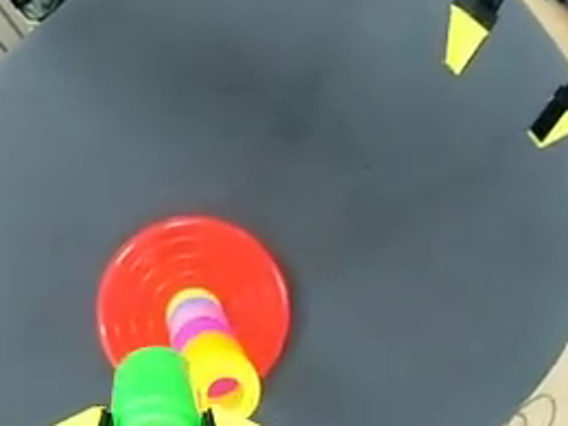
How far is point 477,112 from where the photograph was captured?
0.481 meters

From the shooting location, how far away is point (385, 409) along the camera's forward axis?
0.442 m

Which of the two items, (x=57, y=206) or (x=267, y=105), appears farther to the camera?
(x=267, y=105)

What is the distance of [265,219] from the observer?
0.424 m

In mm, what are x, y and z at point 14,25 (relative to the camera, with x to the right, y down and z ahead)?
(-428, -328, 630)

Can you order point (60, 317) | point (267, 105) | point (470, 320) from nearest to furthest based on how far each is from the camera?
point (60, 317) < point (267, 105) < point (470, 320)

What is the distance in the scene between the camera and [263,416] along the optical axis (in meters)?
0.416

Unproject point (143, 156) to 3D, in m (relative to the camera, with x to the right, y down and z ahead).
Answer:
(-0.126, -0.053, 0.404)

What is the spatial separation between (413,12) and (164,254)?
0.374 meters

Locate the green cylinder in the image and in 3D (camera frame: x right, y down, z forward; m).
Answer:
(154, 420), at (-0.030, 0.051, 0.102)

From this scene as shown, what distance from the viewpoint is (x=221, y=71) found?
423mm

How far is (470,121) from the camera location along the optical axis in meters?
0.478

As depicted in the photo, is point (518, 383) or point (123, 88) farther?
point (518, 383)

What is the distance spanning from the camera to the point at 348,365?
43.6cm

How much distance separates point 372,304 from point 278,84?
0.230m

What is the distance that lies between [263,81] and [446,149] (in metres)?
0.204

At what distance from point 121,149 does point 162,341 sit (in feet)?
0.582

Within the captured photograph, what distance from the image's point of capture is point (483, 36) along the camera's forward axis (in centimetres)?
24.9
